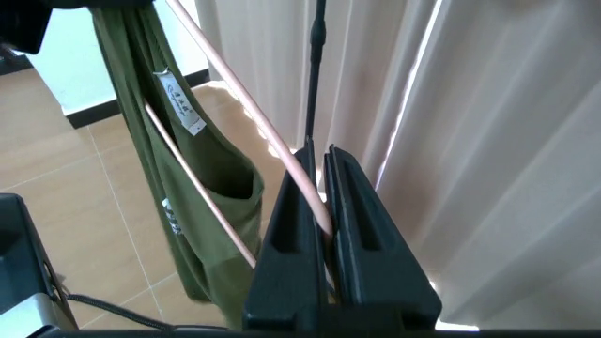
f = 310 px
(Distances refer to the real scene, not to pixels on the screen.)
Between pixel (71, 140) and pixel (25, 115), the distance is 0.415 m.
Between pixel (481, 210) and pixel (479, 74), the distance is 0.328 m.
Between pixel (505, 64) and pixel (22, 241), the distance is 0.822 m.
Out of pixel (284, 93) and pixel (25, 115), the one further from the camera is pixel (25, 115).
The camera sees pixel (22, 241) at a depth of 0.436 m.
